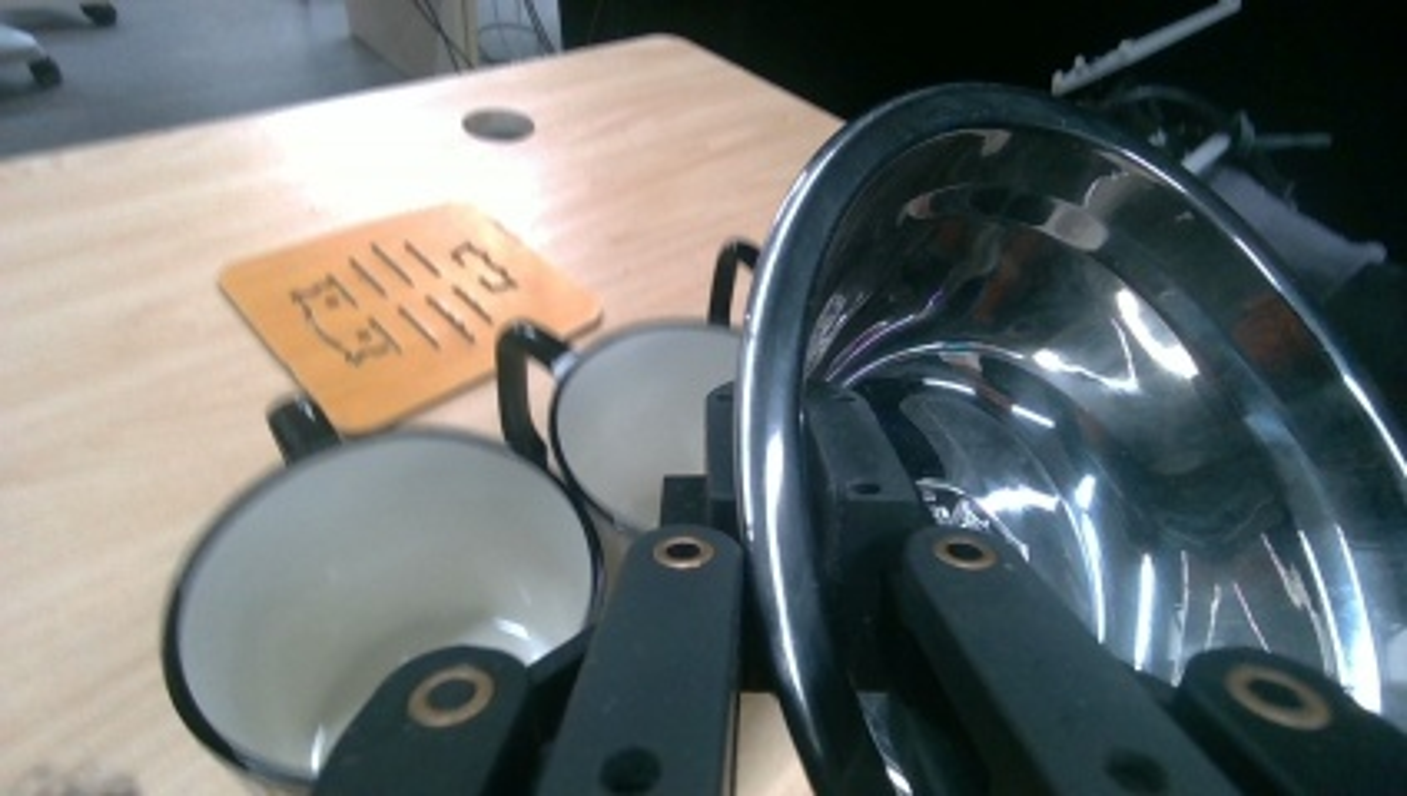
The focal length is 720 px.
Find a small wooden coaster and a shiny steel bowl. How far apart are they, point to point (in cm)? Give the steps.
Small wooden coaster: at (379, 306), depth ≈ 35.6 cm
Shiny steel bowl: at (1222, 472), depth ≈ 17.6 cm
Difference across the image ≈ 29.6 cm
Depth difference = 35.6 - 17.6 = 18.0 cm
Distance = sqrt(difference across the image^2 + depth difference^2) = sqrt(29.6^2 + 18.0^2) = 34.6 cm
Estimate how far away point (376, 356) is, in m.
0.332
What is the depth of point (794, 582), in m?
0.076
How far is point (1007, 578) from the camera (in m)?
0.069
